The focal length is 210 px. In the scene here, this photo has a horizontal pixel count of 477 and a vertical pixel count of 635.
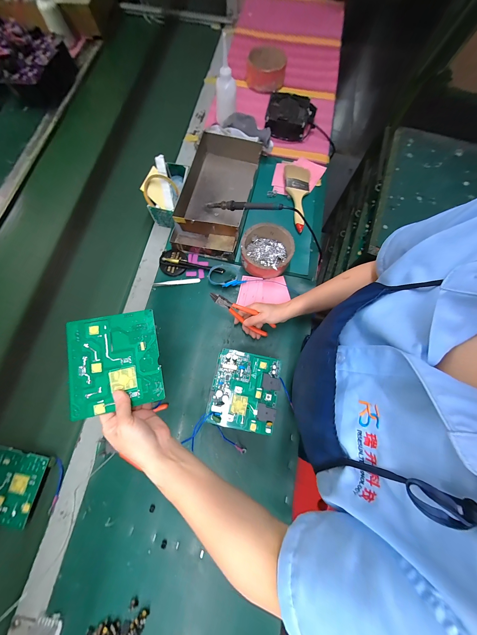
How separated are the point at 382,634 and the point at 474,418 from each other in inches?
6.06

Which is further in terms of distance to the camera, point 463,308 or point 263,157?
point 263,157

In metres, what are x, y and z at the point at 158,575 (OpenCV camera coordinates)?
(-0.141, 0.453, 0.375)

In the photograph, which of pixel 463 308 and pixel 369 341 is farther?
pixel 369 341

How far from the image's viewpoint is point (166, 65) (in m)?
0.873

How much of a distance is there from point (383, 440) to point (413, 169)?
925 mm

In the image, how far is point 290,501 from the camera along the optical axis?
405 mm

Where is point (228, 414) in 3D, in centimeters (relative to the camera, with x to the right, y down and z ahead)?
(-1.8, 17.0, 37.5)

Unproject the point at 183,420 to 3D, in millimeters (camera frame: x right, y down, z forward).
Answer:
(-114, 214, 445)

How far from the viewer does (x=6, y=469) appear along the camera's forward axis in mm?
401

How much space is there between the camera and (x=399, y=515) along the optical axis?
15.6 centimetres

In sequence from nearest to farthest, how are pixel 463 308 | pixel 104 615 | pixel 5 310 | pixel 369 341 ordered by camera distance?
pixel 463 308, pixel 369 341, pixel 104 615, pixel 5 310

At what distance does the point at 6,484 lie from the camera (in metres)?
0.395

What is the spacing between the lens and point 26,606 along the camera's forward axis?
1.165 feet

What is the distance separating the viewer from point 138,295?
20.16 inches

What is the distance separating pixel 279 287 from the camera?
511mm

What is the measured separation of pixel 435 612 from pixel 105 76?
1.343m

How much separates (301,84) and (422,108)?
43.0 cm

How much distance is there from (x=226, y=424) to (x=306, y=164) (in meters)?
0.717

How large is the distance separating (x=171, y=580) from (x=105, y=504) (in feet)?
0.573

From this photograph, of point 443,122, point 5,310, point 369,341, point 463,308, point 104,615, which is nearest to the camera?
point 463,308

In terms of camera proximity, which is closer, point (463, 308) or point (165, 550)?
point (463, 308)

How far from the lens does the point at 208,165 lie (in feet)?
1.955
